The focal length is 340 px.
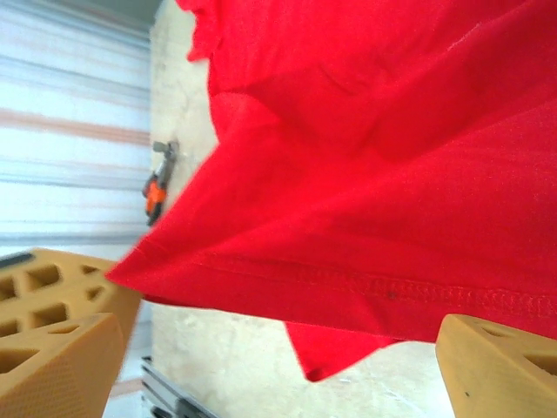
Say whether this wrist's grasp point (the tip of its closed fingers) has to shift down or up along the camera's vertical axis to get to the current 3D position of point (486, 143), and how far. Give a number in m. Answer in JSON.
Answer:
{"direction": "up", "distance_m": 0.067}

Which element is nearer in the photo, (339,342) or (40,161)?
(339,342)

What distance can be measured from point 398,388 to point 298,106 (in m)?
0.240

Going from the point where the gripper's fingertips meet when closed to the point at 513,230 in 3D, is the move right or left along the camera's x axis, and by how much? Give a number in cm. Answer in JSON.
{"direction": "right", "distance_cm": 11.2}

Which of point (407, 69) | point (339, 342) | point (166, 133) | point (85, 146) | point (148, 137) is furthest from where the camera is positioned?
point (148, 137)

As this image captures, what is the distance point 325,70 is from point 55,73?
0.649m

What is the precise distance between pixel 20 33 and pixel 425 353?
85.5 cm

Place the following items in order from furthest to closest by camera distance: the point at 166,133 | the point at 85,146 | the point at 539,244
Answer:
the point at 85,146 > the point at 166,133 > the point at 539,244

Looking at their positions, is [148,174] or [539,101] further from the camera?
[148,174]

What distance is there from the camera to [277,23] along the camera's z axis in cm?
35.2

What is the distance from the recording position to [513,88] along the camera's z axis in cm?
17.5

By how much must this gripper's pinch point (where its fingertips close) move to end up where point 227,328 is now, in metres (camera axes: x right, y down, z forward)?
(-0.061, 0.116, 0.328)

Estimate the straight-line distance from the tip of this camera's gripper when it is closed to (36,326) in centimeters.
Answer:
7.9

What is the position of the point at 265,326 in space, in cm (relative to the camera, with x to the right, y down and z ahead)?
(-1.1, 12.4, 35.6)

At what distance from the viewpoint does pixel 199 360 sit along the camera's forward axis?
48.4cm

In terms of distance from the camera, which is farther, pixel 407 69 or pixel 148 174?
pixel 148 174

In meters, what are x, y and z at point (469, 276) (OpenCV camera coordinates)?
(0.094, 0.034, 0.165)

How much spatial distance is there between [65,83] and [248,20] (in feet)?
1.647

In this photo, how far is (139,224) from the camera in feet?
2.437

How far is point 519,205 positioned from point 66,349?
182 millimetres

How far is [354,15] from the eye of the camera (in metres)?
0.268

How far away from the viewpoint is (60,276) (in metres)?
0.124

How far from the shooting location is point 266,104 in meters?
0.351

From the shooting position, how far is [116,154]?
737 mm

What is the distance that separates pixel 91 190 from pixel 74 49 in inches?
11.83

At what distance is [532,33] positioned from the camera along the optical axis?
0.166 metres

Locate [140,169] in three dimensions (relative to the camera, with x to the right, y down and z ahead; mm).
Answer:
(-303, -84, 762)
